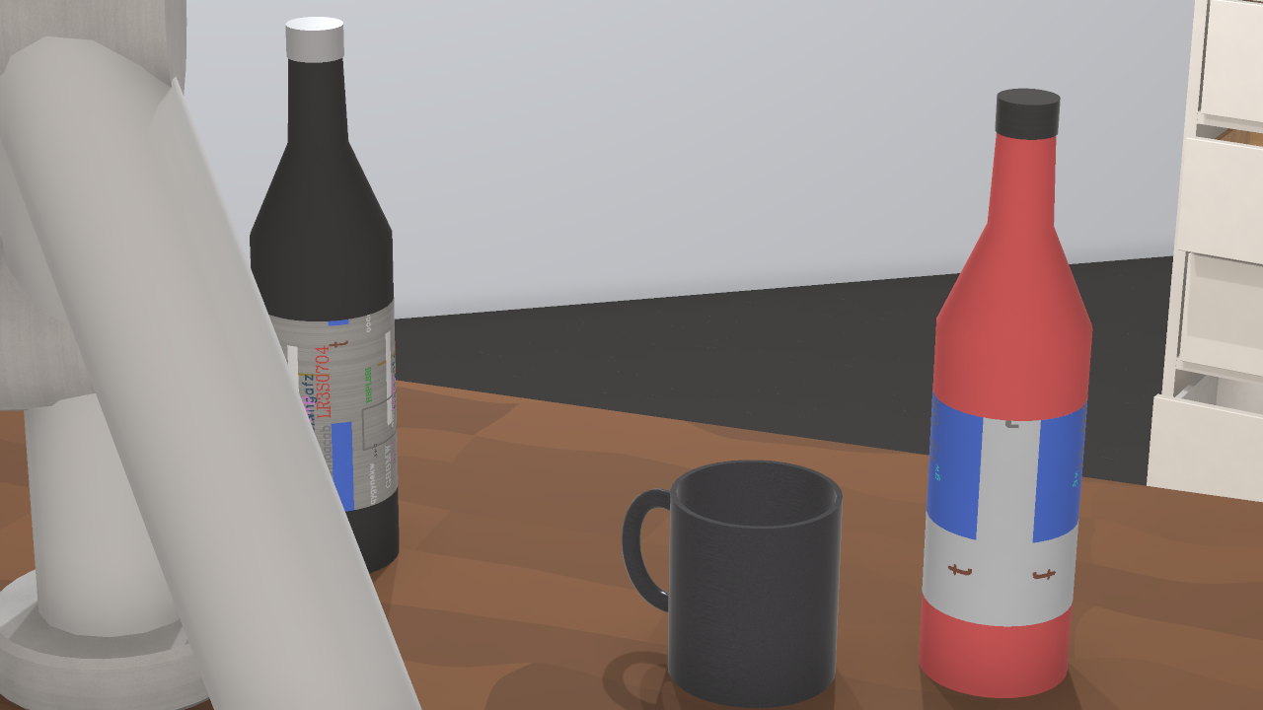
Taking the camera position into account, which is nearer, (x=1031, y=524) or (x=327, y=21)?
(x=1031, y=524)

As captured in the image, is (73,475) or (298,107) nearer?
(73,475)

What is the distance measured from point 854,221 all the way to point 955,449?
3.288 m

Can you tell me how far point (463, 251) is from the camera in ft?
14.560

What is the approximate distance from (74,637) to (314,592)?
0.304m

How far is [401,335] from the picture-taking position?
14.351ft

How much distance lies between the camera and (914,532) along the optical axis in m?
1.555

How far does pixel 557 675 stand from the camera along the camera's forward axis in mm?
1386

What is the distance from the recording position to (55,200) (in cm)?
111.6

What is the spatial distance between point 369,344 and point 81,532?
7.95 inches

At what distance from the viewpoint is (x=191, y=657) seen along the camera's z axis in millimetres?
1337

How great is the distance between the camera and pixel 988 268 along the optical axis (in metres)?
1.311

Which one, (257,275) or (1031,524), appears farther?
(257,275)

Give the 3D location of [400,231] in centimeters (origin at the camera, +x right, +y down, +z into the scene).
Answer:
(-37.3, -19.9, 439.7)

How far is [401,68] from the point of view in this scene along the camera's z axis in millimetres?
4304

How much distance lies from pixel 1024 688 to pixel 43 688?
1.591ft

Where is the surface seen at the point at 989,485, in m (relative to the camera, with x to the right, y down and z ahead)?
(0.174, 0.064, 1.329)
